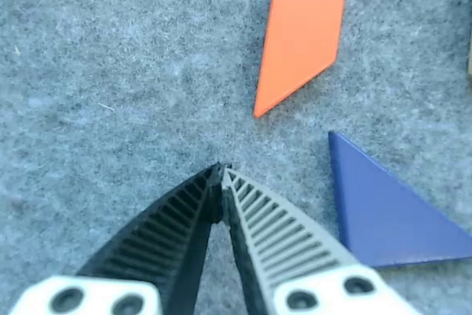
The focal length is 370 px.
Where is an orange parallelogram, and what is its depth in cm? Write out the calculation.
Pixel: (306, 20)
Endpoints: (268, 18), (340, 30)
Span in the image = sqrt((340 - 268)**2 + (30 - 18)**2) = 73 px
Real span ~ 2.5 cm
Depth = focal length * real span / span in the image = 370 * 2.5 / 73 = 12.7 cm
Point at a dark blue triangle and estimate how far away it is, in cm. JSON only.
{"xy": [385, 214], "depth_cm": 12.0}
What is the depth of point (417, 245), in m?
0.12
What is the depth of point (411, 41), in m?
0.13
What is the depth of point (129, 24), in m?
0.14
